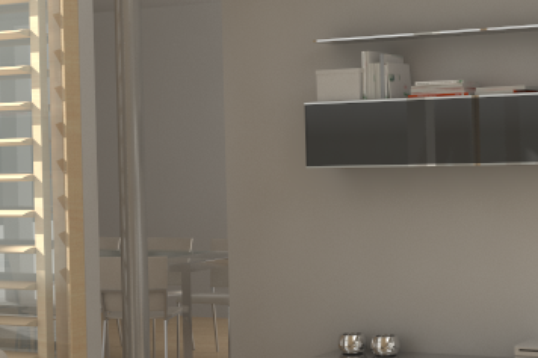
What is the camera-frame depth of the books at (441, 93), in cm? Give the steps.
Edges: (410, 94), (473, 92)
Actual size across the view ≈ 28.7 cm
Apparent size = √((473 − 410)² + (94 − 92)²) = 63 px
Focal length ≈ 1340 px
Distance = focal length × actual size ÷ apparent size = 1340 × 28.7 ÷ 63 = 610.4 cm
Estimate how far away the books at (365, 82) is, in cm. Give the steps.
Edges: (366, 50), (365, 99)
Actual size across the view ≈ 22.9 cm
Apparent size = √((366 − 365)² + (99 − 50)²) = 49 px
Distance = focal length × actual size ÷ apparent size = 1340 × 22.9 ÷ 49 = 626.2 cm
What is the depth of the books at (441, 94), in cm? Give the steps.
Edges: (409, 95), (473, 93)
Actual size across the view ≈ 29.3 cm
Apparent size = √((473 − 409)² + (95 − 93)²) = 64 px
Distance = focal length × actual size ÷ apparent size = 1340 × 29.3 ÷ 64 = 613.5 cm
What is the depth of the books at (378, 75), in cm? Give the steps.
Edges: (376, 51), (374, 99)
Actual size across the view ≈ 22.4 cm
Apparent size = √((376 − 374)² + (99 − 51)²) = 48 px
Distance = focal length × actual size ÷ apparent size = 1340 × 22.4 ÷ 48 = 625.3 cm
